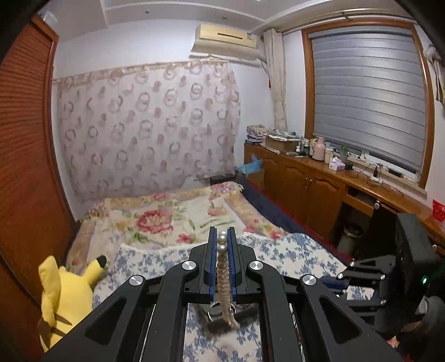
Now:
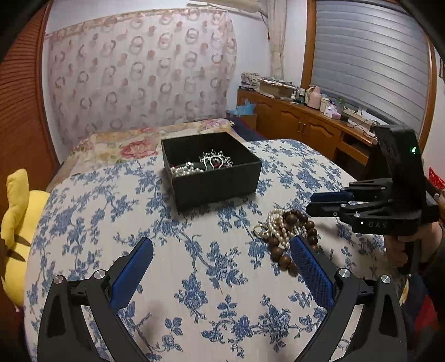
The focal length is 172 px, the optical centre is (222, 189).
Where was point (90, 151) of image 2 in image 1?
[106, 219]
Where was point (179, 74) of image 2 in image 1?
[187, 132]
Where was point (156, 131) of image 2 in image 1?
[169, 200]
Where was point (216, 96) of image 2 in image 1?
[224, 153]
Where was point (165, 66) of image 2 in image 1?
[172, 124]
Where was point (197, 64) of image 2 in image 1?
[203, 121]
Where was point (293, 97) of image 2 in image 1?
[297, 150]
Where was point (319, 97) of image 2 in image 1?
[323, 148]
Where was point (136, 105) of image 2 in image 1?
[146, 165]
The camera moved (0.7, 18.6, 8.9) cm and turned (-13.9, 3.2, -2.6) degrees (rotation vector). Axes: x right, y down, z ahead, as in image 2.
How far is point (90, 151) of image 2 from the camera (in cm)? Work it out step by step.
In image 1: (106, 219)
Lens distortion: too large to triangulate
Depth by eye ≈ 87.0 cm
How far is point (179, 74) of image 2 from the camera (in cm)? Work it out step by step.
In image 1: (187, 132)
Lens distortion: too large to triangulate
Depth by eye ≈ 162.2 cm
